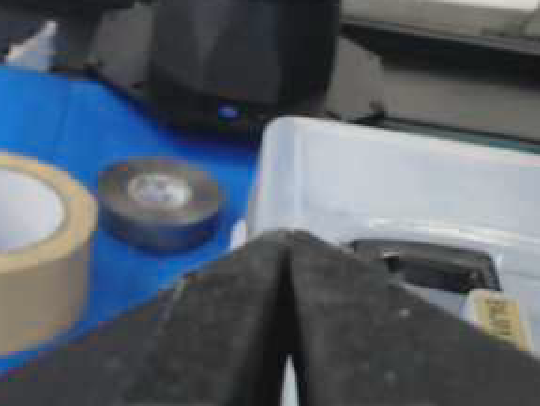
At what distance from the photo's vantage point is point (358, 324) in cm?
11.4

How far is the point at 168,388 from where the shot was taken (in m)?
0.095

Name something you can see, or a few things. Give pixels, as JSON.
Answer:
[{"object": "box", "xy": [499, 237]}]

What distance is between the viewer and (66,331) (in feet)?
1.957

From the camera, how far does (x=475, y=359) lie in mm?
102

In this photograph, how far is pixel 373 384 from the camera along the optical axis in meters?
0.095
